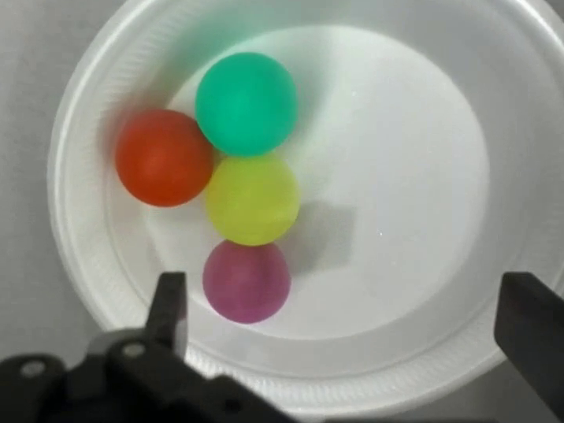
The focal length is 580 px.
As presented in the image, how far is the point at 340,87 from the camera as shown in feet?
0.779

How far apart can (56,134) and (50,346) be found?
13.2cm

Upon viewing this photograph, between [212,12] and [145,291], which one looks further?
[145,291]

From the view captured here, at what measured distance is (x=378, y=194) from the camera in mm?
260

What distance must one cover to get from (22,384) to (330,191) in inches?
6.99

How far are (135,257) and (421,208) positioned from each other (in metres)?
0.130

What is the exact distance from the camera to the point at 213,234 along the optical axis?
26.4cm

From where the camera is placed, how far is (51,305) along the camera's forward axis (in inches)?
11.17

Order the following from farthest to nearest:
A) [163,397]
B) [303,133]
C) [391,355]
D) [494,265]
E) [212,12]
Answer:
[391,355], [494,265], [303,133], [212,12], [163,397]

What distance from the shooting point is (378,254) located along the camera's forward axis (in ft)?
0.895

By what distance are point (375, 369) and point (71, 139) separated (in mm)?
179

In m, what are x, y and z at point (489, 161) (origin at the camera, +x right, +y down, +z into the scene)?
(0.086, -0.021, 0.252)

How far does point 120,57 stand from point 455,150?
14.1cm

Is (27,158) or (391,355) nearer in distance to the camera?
(27,158)

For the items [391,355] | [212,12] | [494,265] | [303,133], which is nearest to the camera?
[212,12]

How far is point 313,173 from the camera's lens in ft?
0.834

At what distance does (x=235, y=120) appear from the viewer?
0.209 metres

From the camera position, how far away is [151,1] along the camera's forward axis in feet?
0.663

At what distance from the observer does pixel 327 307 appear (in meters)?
0.285

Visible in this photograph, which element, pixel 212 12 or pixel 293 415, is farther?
pixel 293 415

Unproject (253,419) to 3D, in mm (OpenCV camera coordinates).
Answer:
(-5, 32, 89)

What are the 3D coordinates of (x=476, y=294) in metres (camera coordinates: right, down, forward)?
(0.088, 0.038, 0.273)

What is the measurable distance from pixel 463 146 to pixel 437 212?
32mm
